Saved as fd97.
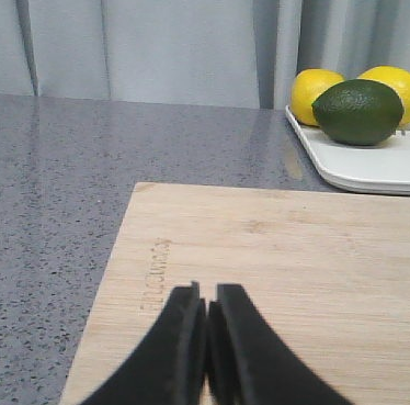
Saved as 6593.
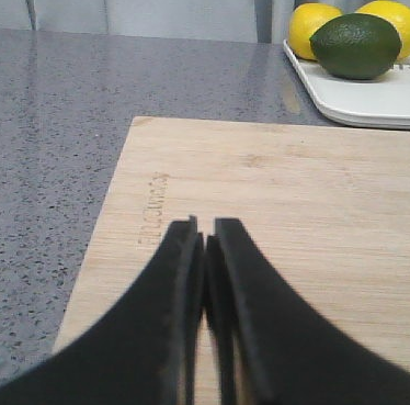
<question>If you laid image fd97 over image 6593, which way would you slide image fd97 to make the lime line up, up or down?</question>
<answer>up</answer>
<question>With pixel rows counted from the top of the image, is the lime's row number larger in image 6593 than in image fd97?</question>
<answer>no</answer>
